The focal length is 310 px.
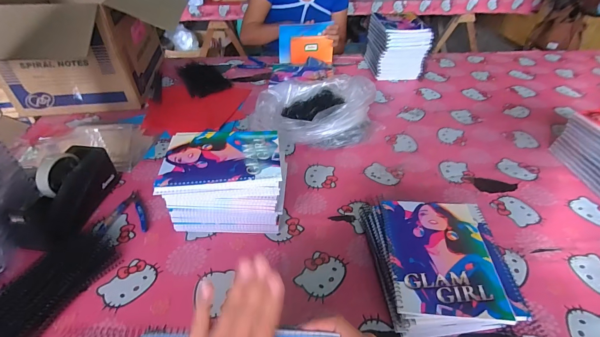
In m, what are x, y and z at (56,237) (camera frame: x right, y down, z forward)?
(-0.433, 0.122, 0.557)

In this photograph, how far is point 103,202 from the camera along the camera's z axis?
65.7cm

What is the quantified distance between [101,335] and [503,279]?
581 millimetres

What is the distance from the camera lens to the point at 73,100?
942 mm

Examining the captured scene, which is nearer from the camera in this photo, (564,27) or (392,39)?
(392,39)

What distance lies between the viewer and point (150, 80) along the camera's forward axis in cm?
110.0

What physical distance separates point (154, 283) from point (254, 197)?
0.218 m

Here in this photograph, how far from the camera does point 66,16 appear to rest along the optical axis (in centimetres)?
80.6

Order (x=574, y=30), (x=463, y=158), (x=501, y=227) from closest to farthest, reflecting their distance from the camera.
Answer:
(x=501, y=227) < (x=463, y=158) < (x=574, y=30)

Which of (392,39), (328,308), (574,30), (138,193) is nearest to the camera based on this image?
(328,308)

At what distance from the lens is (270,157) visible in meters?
0.544

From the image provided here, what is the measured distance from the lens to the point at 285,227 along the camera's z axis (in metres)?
0.610

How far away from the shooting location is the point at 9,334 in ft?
1.442

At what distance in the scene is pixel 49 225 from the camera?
56.4cm

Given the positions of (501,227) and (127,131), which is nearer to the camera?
(501,227)

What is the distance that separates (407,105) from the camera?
3.273 feet

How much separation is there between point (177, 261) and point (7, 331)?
23.3cm

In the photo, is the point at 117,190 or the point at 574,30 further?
the point at 574,30

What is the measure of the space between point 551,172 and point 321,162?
53.8 centimetres

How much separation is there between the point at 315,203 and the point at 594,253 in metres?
0.515

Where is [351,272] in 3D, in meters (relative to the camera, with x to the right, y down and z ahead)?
(0.087, 0.178, 0.535)

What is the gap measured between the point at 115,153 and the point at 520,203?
943 mm

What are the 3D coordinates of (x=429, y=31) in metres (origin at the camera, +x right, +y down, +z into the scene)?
(0.424, -0.450, 1.027)
